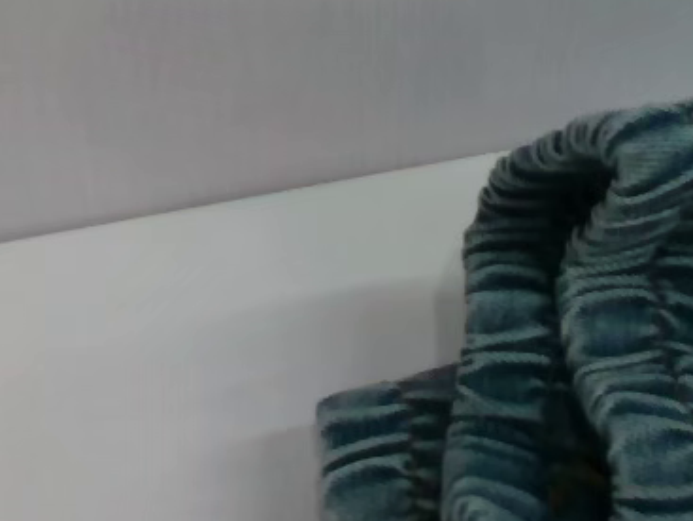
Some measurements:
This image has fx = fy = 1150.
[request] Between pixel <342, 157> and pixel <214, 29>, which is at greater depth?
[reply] pixel <342, 157>
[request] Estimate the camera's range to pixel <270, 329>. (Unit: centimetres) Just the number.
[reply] 33.0
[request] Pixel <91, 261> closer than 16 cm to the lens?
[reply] no
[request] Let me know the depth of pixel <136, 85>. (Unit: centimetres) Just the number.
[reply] 30.5
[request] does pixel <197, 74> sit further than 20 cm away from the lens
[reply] yes
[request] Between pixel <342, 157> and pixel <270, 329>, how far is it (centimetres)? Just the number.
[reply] 5.8
